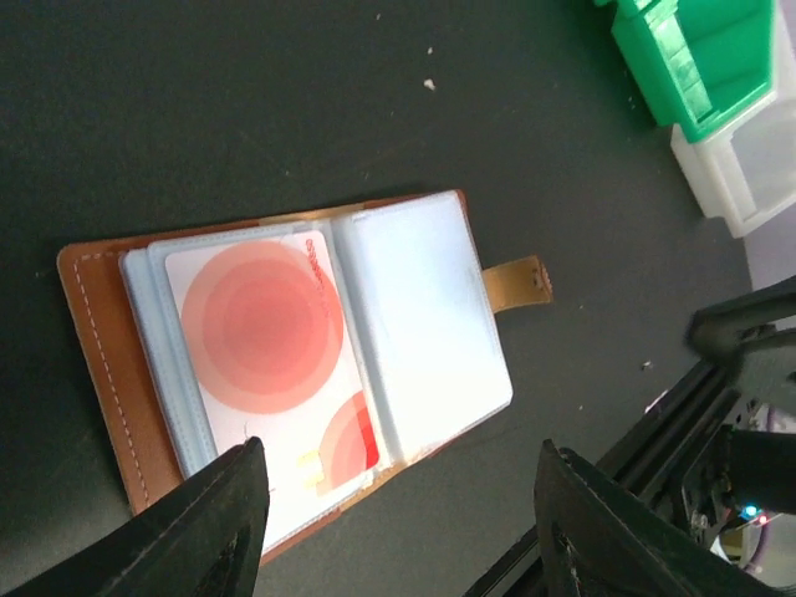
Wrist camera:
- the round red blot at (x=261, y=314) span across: 52 mm
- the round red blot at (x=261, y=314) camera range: 150 mm
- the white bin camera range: 403 mm
